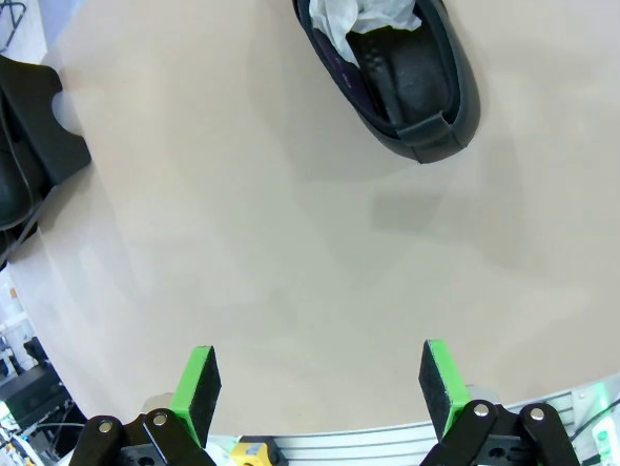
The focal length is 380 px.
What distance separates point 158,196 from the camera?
1.262ft

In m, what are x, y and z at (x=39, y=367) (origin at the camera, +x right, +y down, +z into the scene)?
(-2.144, 1.045, 2.338)

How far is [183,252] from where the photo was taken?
392 mm

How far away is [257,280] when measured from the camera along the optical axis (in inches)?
14.26

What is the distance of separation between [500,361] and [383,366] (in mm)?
109

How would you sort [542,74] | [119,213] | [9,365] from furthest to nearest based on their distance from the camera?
[9,365] → [119,213] → [542,74]

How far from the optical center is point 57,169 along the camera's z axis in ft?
1.21

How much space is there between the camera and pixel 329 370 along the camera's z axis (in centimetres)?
36.1

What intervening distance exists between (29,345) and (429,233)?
137.59 inches

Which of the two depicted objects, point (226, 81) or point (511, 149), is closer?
point (511, 149)

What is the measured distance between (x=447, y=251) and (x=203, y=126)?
242 mm

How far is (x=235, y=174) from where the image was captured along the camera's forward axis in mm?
339

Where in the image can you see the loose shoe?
[393,57]

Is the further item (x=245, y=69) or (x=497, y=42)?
(x=245, y=69)

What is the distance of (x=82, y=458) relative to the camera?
71mm

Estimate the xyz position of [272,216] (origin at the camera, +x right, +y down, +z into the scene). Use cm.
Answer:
(-3.3, -1.5, 33.6)

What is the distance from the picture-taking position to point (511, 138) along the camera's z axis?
24.1cm

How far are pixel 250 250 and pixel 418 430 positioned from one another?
38.2 centimetres
